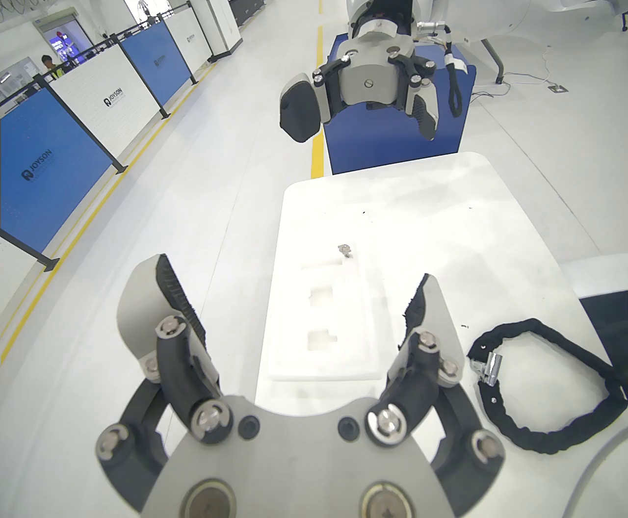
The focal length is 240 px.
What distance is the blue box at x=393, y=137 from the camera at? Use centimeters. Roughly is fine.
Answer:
70 cm
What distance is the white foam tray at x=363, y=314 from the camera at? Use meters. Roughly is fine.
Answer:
0.43 m
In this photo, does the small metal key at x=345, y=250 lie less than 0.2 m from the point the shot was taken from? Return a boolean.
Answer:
false
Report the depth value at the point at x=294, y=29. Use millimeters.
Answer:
4769 mm
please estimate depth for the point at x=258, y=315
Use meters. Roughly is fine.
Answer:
1.23 m
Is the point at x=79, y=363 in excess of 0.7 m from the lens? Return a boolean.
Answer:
true
